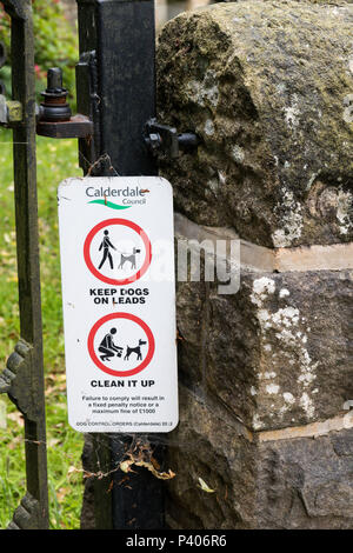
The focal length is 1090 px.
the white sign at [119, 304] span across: 0.13 m.
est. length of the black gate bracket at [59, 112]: 0.08 m.
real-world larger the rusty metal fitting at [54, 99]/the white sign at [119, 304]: The white sign.
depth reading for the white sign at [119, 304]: 1.31 m.
